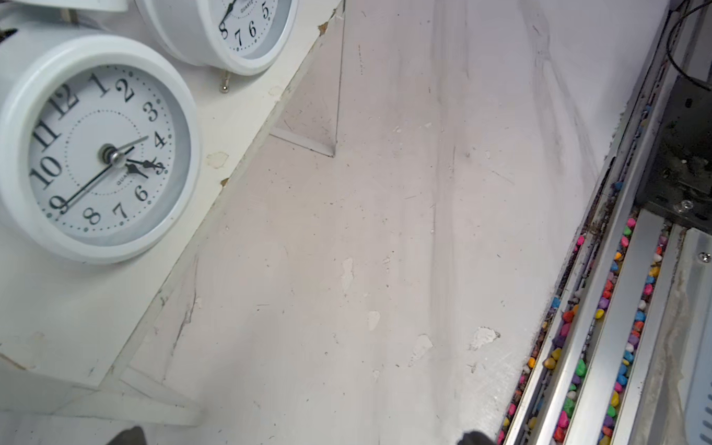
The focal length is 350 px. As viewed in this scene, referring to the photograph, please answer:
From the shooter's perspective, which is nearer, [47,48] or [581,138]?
[47,48]

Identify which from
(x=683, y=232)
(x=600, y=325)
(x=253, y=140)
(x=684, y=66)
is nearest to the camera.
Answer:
(x=253, y=140)

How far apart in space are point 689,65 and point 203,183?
62.5 centimetres

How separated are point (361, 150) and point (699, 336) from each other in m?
0.35

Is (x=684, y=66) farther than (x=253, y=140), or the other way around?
(x=684, y=66)

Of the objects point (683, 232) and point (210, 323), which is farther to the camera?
point (683, 232)

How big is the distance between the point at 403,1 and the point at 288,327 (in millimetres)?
475

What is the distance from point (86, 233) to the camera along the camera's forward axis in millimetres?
125

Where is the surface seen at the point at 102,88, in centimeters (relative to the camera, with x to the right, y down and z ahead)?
(-9.1, -4.5, 11.8)

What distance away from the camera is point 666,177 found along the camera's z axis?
1.396ft

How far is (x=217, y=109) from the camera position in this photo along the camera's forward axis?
20.8cm

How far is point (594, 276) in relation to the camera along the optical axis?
14.65 inches

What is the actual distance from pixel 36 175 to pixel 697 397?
18.26 inches

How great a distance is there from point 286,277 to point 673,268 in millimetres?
373

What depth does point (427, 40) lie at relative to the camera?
51.5 centimetres

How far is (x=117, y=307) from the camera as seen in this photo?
0.15 m

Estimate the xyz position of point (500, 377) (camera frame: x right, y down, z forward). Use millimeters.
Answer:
(121, 126, 313)

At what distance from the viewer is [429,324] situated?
0.33 metres

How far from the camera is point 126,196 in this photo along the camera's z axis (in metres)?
0.14

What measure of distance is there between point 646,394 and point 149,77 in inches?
16.39

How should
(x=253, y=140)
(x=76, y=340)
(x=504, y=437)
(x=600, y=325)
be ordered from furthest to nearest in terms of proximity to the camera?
(x=600, y=325), (x=504, y=437), (x=253, y=140), (x=76, y=340)

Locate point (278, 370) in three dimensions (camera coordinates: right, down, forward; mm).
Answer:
(-69, 121, 292)

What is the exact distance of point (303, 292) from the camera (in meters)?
0.33
